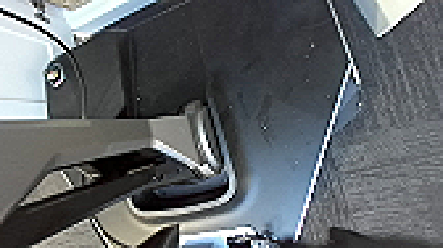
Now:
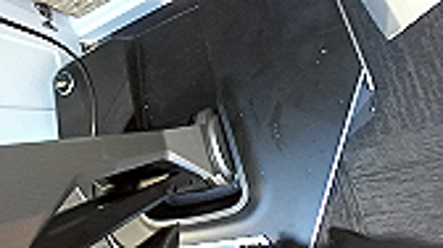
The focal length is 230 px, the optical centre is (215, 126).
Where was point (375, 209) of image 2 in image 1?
[363, 204]
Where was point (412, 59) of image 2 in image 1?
[402, 56]
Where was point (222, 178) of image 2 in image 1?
[209, 167]
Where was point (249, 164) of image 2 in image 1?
[236, 156]
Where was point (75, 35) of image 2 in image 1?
[67, 27]
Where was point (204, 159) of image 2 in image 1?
[191, 148]
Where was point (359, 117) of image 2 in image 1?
[347, 111]
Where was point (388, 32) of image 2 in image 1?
[378, 30]
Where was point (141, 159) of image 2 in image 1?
[125, 145]
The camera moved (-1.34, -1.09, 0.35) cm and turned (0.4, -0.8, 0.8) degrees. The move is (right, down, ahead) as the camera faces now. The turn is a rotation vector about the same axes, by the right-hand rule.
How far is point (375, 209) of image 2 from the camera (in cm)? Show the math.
Match in image 1: (363, 204)
Lens distortion: small
With the camera's turn undone = (363, 204) rotated by (-0.4, 0.8, -0.8) degrees = (369, 204)
Disparity in x = 369 - 375 = -6 px, too small to triangulate
Depth ≈ 60.1 cm
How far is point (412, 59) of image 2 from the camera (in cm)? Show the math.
Match in image 1: (402, 56)
Lens distortion: small
With the camera's turn undone = (402, 56) rotated by (-0.4, 0.8, -0.8) degrees = (406, 54)
Disparity in x = 406 - 412 = -6 px, too small to triangulate
Depth ≈ 57.0 cm
